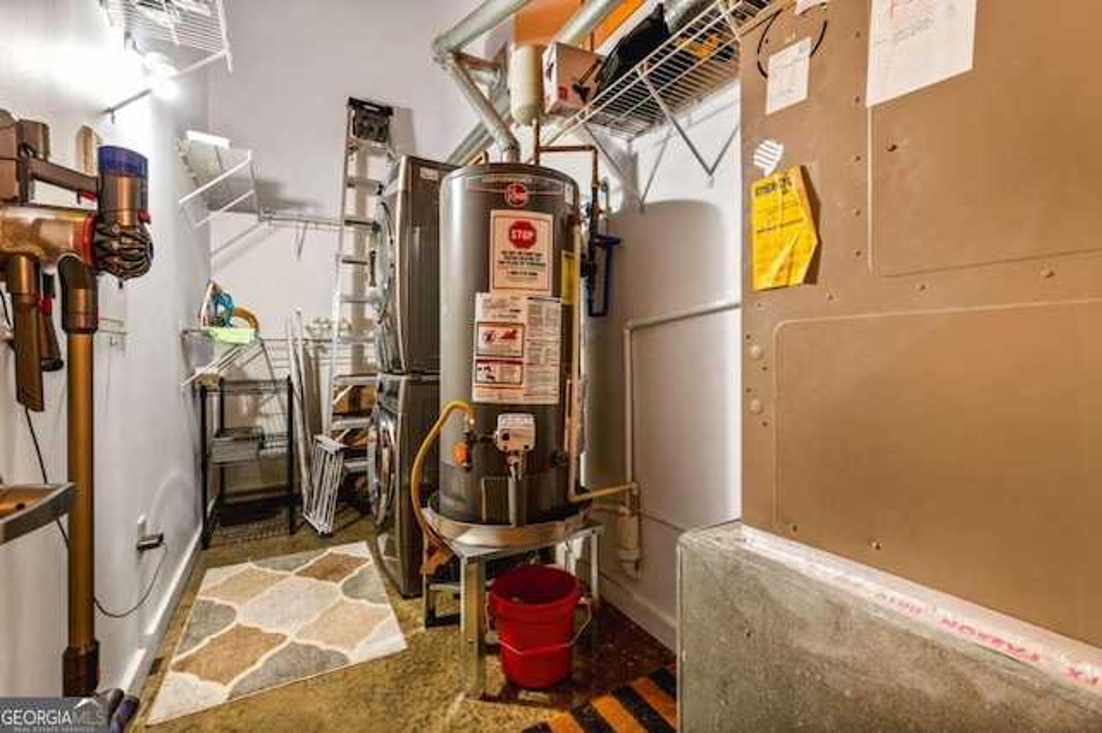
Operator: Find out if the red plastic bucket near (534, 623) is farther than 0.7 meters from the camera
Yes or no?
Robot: Yes.
